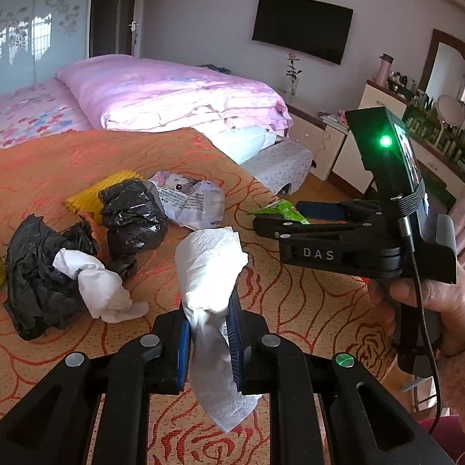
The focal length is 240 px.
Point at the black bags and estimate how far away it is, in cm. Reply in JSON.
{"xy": [129, 218], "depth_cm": 16.4}
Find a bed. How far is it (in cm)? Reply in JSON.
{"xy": [168, 93], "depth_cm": 64.0}
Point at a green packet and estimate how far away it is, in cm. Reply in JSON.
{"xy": [280, 211], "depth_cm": 23.2}
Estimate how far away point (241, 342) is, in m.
0.08
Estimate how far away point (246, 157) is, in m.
0.93
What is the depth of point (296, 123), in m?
1.47
